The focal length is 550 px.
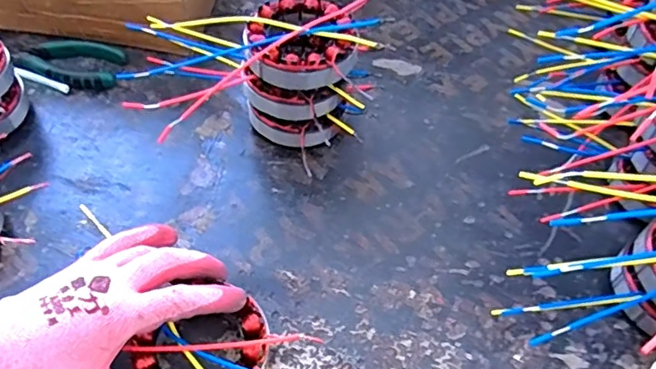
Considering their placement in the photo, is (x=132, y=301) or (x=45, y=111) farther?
(x=45, y=111)

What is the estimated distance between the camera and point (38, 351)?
0.918 feet

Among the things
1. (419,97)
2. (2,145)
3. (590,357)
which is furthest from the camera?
(419,97)

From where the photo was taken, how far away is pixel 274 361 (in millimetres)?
369

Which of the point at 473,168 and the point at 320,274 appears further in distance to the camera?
the point at 473,168

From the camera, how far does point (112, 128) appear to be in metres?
0.484

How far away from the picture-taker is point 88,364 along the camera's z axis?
0.293 meters

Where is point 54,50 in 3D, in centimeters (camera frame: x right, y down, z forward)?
(-25.8, -12.5, 52.0)

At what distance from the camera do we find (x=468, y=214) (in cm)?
45.4

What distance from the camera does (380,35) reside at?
1.929ft

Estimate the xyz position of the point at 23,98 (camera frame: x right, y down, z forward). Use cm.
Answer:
(-26.0, -7.3, 46.7)

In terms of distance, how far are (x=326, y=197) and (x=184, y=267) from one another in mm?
148

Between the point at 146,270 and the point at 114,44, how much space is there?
29.5 centimetres

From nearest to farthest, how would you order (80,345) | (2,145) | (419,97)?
(80,345), (2,145), (419,97)

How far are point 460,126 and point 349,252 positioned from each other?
172mm

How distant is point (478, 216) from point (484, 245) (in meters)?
0.026

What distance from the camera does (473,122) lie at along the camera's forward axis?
20.40 inches

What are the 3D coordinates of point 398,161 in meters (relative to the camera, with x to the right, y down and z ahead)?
(0.061, -0.019, 0.483)

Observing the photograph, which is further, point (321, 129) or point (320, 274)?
point (321, 129)

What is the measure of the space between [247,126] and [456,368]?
269 millimetres

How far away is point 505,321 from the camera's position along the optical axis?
1.302 feet

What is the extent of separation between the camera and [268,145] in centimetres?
48.6

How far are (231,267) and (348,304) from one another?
9.1 cm
